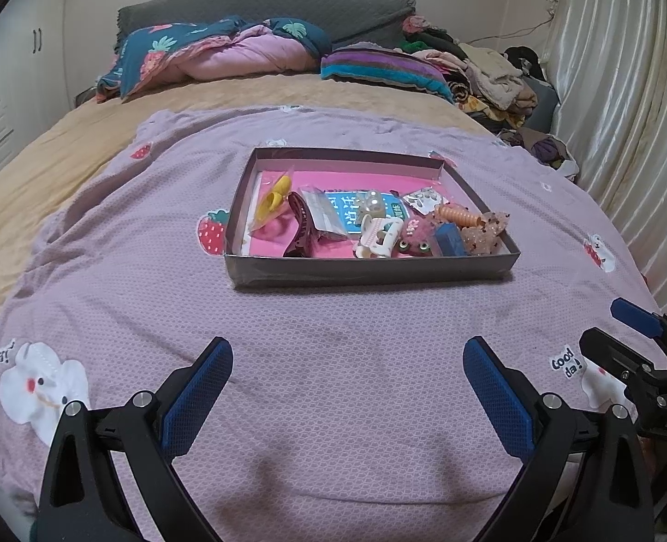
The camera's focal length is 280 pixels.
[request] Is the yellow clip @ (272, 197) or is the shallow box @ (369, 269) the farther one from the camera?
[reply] The yellow clip.
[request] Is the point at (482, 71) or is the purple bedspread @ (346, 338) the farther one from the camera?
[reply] The point at (482, 71).
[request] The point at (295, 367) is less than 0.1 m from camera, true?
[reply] No.
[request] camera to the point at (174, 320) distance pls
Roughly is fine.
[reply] 21 cm.
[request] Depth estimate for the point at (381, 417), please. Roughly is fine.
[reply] 18 cm.
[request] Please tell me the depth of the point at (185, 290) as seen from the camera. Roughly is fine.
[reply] 23 cm.
